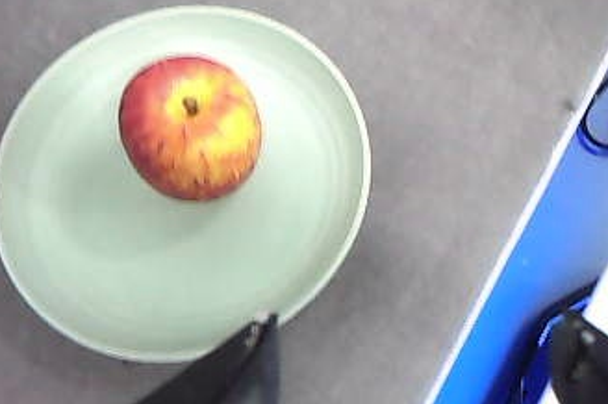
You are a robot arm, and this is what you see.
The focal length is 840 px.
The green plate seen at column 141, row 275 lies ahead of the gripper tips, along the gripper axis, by 30.3 centimeters.
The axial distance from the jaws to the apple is 29.3 centimeters.
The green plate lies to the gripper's left.
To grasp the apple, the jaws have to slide left.
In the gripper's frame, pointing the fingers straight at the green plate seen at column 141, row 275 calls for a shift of 15.1 centimeters left and 14.2 centimeters down.
